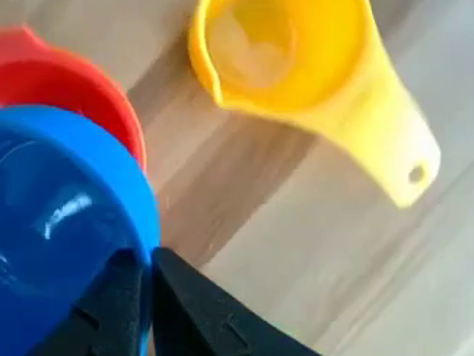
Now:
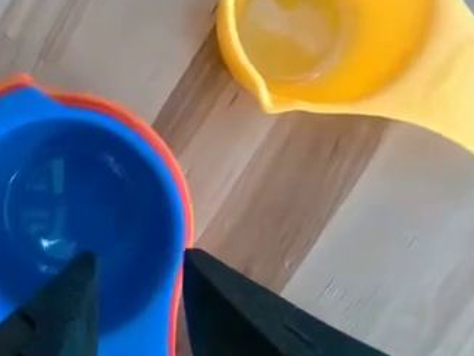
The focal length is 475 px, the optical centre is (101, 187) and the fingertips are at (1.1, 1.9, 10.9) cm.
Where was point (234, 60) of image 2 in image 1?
[197, 55]
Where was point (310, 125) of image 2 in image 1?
[251, 129]
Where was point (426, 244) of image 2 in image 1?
[326, 248]
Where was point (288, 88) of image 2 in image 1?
[238, 90]
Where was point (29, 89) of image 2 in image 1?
[27, 37]
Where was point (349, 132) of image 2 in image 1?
[282, 141]
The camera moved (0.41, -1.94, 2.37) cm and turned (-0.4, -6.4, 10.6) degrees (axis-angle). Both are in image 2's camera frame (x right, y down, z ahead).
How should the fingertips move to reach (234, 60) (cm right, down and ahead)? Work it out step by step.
Same point in image 1: (197, 55)
Lens distortion: small
Without the rotation = (197, 55) rotated by (0.4, 6.4, -10.6) degrees = (226, 27)
Parallax in y = 27 - 60 = -33 px
Pixels from centre = 27 - 187 = -160 px
Depth = (focal length · move down - pixels from centre · move ahead) / parallax = (475 · (-1.94) - (-160) · 2.37) / (-33) = (-921.5 - (-379.2)) / (-33) = -542.3 / (-33) = 16.4 cm
Right of the camera = (x - centre x) · depth / focal length = (234 - 101) · 16.4 / 475 = 4.6 cm
Down from the camera = (y - centre y) · depth / focal length = (60 - 187) · 16.4 / 475 = -4.4 cm
Offset = (right, down, depth) - fingertips = (4.6, -4.4, 16.4) - (1.1, 1.9, 10.9) = (3.5, -6.3, 5.5) cm
Would the fingertips close on that exact spot? no
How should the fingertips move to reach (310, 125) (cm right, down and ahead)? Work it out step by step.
Same point in image 1: (251, 129)
Lens distortion: small
Without the rotation = (251, 129) rotated by (0.4, 6.4, -10.6) degrees = (297, 90)
Parallax in y = 90 - 125 = -35 px
Pixels from centre = 90 - 187 = -97 px
Depth = (focal length · move down - pixels from centre · move ahead) / parallax = (475 · (-1.94) - (-97) · 2.37) / (-35) = (-921.5 - (-229.89)) / (-35) = -691.61 / (-35) = 19.8 cm
Right of the camera = (x - centre x) · depth / focal length = (310 - 101) · 19.8 / 475 = 8.7 cm
Down from the camera = (y - centre y) · depth / focal length = (125 - 187) · 19.8 / 475 = -2.6 cm
Offset = (right, down, depth) - fingertips = (8.7, -2.6, 19.8) - (1.1, 1.9, 10.9) = (7.6, -4.5, 8.9) cm
Would the fingertips close on that exact spot? no
